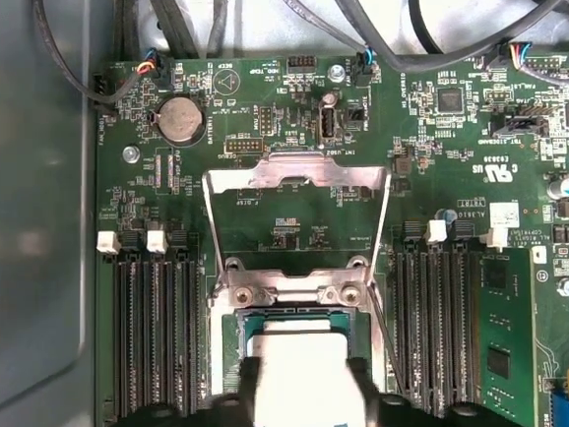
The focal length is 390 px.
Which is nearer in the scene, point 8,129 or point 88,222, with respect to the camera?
point 8,129

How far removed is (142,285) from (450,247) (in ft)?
0.447

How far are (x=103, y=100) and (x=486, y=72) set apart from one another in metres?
0.171

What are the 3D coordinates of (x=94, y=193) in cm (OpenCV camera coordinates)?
(-8.7, -0.9, 17.7)

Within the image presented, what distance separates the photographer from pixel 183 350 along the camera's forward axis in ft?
0.560

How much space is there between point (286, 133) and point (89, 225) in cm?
9.8

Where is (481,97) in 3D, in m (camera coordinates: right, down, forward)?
(0.091, -0.053, 0.180)

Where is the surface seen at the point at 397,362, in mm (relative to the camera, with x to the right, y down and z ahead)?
(49, 65, 169)

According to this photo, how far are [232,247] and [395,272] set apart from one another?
73mm

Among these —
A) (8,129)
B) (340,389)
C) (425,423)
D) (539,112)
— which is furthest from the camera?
(539,112)

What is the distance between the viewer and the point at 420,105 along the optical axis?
179mm

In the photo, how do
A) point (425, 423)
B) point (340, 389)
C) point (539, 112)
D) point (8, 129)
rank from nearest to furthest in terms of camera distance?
point (425, 423)
point (8, 129)
point (340, 389)
point (539, 112)

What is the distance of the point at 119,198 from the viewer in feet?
0.582

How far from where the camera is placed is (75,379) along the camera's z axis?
15.9 centimetres

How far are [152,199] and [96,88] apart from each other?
0.179 ft

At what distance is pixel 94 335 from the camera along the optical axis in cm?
17.2

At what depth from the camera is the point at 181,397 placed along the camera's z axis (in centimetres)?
16.9

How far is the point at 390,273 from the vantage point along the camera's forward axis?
0.173m

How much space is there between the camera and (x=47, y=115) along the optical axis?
0.486 feet

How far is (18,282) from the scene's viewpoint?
12.9cm

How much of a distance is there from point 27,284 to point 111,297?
0.043 meters

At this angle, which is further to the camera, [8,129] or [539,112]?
[539,112]
